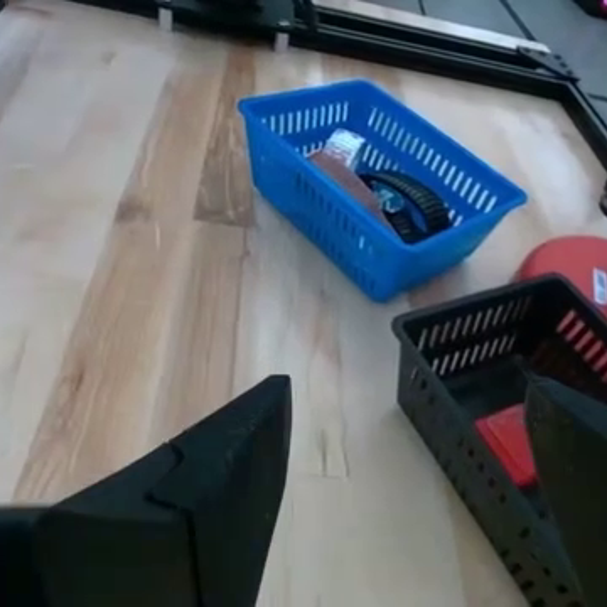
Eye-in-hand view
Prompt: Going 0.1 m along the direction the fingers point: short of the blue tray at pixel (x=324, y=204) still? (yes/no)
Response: Yes.

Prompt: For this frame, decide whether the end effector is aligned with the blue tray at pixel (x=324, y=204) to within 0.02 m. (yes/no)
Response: No.

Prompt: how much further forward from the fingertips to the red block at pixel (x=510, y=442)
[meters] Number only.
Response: 0.119

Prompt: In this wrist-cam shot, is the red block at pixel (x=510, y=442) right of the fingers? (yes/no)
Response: Yes.

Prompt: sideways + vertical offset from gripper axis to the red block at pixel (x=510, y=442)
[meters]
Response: 0.059 right; 0.092 down

